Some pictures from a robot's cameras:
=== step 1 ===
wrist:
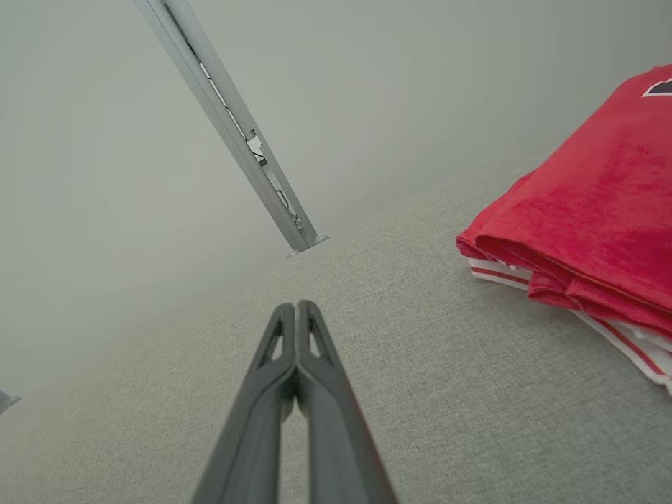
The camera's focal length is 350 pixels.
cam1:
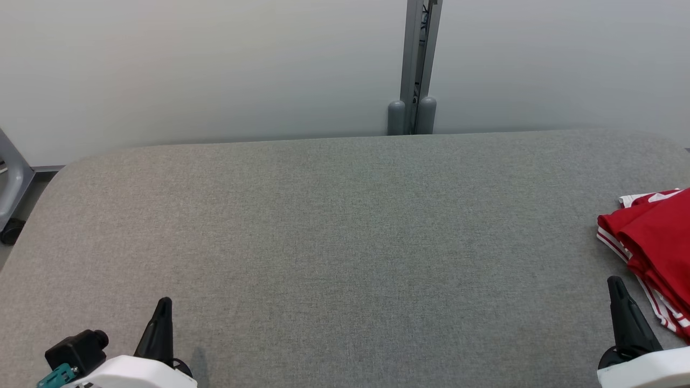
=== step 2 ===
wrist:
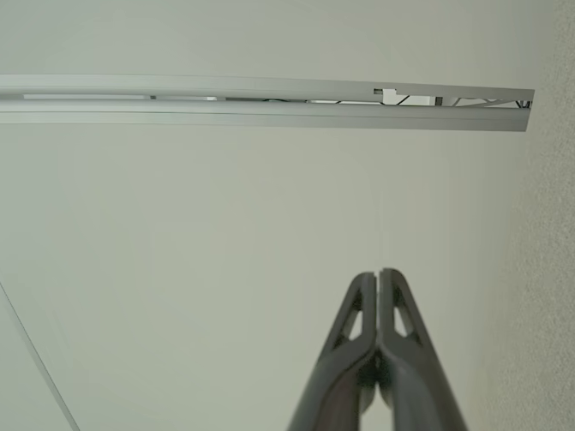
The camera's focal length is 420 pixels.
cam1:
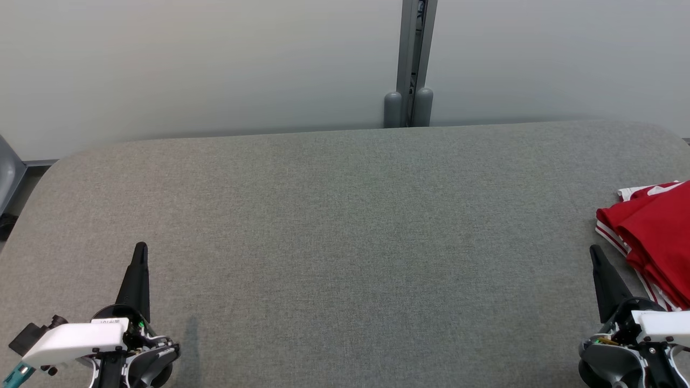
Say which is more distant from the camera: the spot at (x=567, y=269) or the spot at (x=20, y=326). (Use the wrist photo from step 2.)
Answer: spot at (x=20, y=326)
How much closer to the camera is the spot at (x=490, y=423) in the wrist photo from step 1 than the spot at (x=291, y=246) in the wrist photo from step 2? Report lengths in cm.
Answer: 55.5
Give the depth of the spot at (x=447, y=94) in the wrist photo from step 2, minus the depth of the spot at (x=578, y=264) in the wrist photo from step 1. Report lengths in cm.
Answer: 40.0
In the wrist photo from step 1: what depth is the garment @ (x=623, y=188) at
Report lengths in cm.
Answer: 22.1
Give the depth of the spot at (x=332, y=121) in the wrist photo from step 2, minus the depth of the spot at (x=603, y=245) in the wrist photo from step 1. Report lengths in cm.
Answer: 43.4
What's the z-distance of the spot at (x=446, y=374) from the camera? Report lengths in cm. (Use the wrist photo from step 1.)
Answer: 24.0
